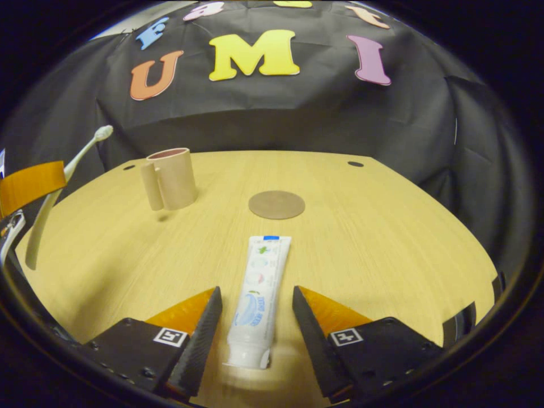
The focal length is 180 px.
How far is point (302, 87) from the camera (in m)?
0.51
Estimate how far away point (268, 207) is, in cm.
29.0
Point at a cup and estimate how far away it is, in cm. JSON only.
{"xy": [166, 171], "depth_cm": 24.9}
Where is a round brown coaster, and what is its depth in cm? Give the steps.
Position in the image: (272, 204)
Endpoints: (249, 204), (304, 204)
Size in the image = 304 − 249 = 55 px
Actual size ≈ 9.2 cm
Depth = focal length × actual size / size in the image = 180 × 9.2 / 55 = 30.1 cm
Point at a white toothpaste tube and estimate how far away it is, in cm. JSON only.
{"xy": [251, 326], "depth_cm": 11.0}
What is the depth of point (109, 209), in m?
0.29
